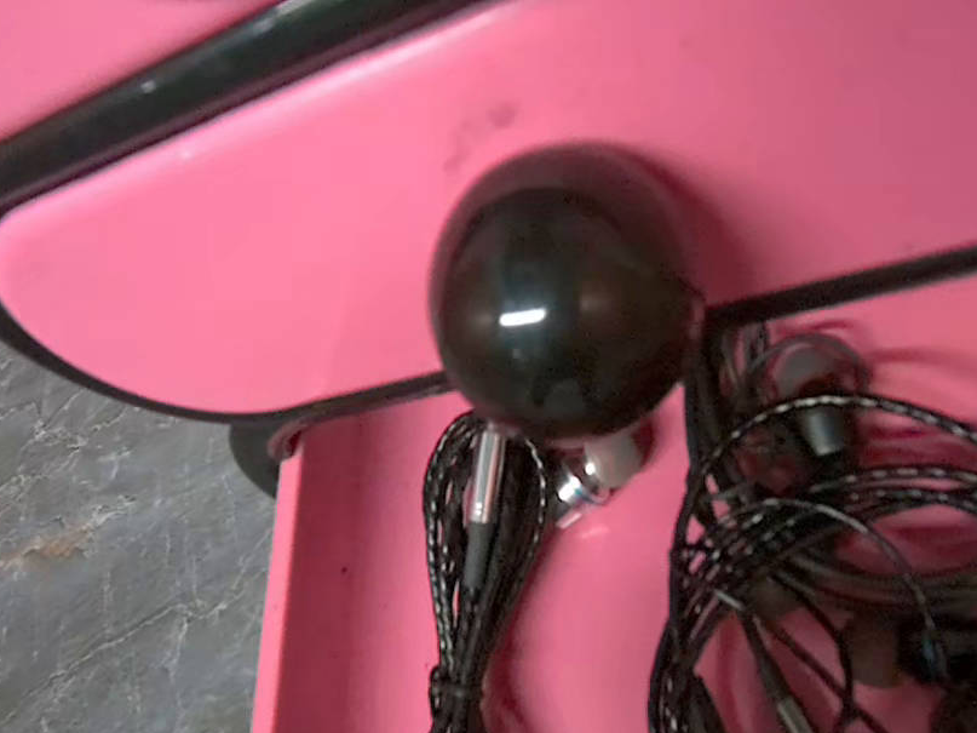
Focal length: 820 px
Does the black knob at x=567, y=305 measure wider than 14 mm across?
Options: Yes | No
Yes
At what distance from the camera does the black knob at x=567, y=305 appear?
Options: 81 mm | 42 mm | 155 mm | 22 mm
81 mm
